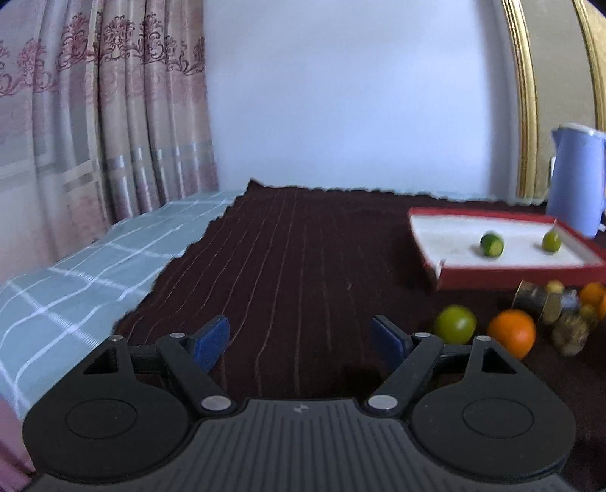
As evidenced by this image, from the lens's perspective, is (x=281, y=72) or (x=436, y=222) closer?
(x=436, y=222)

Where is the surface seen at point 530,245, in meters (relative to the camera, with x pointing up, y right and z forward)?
(0.010, 0.372, 0.348)

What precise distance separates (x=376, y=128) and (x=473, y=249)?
28.42 inches

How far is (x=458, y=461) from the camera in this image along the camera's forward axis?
0.037 m

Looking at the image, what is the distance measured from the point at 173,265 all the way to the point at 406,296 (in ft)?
0.970

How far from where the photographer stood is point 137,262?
1.291ft

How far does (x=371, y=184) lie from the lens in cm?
101.7

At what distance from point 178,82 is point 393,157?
93.7 centimetres

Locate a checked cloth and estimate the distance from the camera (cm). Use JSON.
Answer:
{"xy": [75, 280], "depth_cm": 33.5}

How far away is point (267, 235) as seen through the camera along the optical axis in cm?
45.8

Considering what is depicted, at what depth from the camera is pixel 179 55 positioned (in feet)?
3.036

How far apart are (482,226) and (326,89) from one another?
0.793m

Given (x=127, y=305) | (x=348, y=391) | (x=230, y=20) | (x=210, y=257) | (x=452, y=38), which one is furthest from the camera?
(x=230, y=20)

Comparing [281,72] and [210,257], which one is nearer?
[210,257]

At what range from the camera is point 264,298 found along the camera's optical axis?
289mm

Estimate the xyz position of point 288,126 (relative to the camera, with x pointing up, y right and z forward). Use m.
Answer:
(0.490, -0.047, 1.034)

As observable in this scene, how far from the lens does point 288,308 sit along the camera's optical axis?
27.1cm

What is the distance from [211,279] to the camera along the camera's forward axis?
0.332m

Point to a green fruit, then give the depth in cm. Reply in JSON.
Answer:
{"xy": [455, 324], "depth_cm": 19.2}
